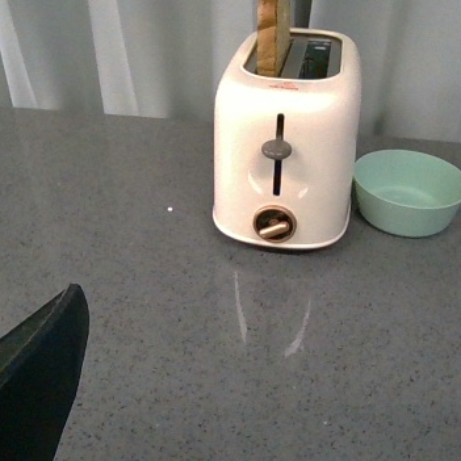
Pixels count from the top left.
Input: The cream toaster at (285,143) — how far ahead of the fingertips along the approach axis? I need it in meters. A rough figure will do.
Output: Approximately 0.31 m.
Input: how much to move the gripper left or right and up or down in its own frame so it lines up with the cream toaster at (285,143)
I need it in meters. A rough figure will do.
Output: Right 0.02 m and down 0.11 m.
